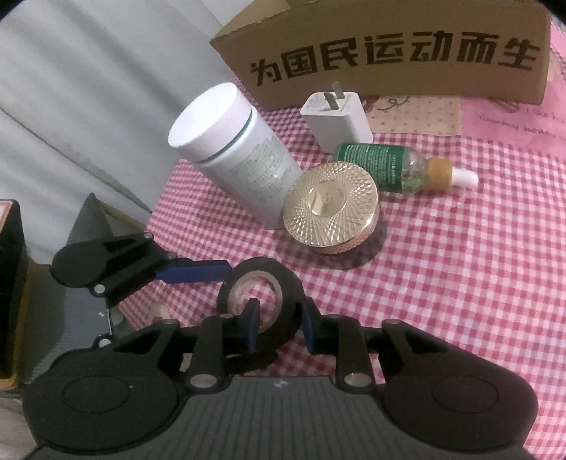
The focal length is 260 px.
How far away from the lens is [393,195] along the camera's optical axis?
16.2cm

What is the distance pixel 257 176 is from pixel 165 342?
10.5cm

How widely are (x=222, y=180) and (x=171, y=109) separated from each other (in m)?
1.15

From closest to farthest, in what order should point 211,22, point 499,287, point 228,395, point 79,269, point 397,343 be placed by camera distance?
1. point 228,395
2. point 397,343
3. point 499,287
4. point 79,269
5. point 211,22

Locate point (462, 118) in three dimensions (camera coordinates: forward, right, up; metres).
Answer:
(0.153, 0.142, 0.096)

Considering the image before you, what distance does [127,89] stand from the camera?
825mm

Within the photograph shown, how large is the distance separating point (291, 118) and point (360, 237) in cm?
17.4

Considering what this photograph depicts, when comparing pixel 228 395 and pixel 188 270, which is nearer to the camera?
pixel 228 395

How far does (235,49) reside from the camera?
19.1 centimetres

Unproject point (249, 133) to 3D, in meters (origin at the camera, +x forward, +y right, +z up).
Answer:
(0.129, -0.017, 0.056)

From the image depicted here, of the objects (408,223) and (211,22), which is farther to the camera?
(211,22)

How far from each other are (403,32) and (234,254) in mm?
220

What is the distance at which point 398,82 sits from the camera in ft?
0.58

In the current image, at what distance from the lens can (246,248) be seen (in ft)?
0.67

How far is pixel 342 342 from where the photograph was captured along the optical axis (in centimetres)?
7.7

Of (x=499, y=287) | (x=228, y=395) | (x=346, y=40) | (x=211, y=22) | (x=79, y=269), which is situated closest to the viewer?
(x=228, y=395)

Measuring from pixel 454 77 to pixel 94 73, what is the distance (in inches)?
45.52

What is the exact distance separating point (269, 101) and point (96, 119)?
94.5 cm

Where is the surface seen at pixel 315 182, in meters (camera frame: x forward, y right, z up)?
(0.145, 0.019, 0.033)

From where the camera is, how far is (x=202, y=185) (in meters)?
0.27

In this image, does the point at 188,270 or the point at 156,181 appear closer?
the point at 188,270

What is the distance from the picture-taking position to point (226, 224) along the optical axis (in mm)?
227

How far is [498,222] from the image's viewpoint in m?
0.12
